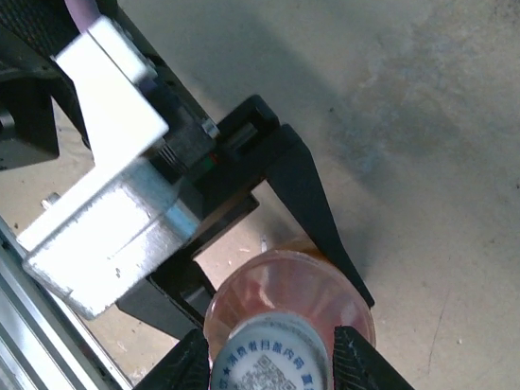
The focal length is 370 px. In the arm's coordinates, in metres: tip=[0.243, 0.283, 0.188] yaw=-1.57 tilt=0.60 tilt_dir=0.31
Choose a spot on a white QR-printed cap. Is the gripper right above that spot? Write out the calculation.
White QR-printed cap: at (270, 381)
Going straight down, the gripper lands at: (271, 346)
Offset right in the image: about 0.001 m
Offset up in the image: about -0.006 m
Image right, in the arm's axes = (cos(yaw), sin(yaw)) = (cos(-1.57), sin(-1.57)) = (0.001, -1.000)
Image up, in the arm's axes = (-sin(yaw), cos(yaw)) = (1.000, 0.001)
Move = offset right * image right + offset up * image up = 0.001 * (0.001, -1.000) + (-0.006) * (1.000, 0.001) = (-0.006, -0.001) m
Goal = tip + move = (0.243, 0.283) + (-0.006, -0.001) = (0.237, 0.282) m
Distance to move = sqrt((-0.006)^2 + (-0.001)^2) = 0.006 m
Lined up (within 0.02 m)? 0.006 < 0.02, so yes
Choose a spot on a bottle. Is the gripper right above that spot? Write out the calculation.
Bottle: at (286, 300)
Going straight down, the gripper lands at: (271, 346)
Offset right in the image: about -0.002 m
Offset up in the image: about 0.007 m
Image right, in the arm's axes = (cos(yaw), sin(yaw)) = (cos(-1.57), sin(-1.57)) = (0.001, -1.000)
Image up, in the arm's axes = (-sin(yaw), cos(yaw)) = (1.000, 0.001)
Move = offset right * image right + offset up * image up = -0.002 * (0.001, -1.000) + 0.007 * (1.000, 0.001) = (0.007, 0.002) m
Goal = tip + move = (0.243, 0.283) + (0.007, 0.002) = (0.250, 0.285) m
Distance to move = sqrt(0.007^2 + 0.002^2) = 0.007 m
Lined up (within 0.02 m)? 0.007 < 0.02, so yes
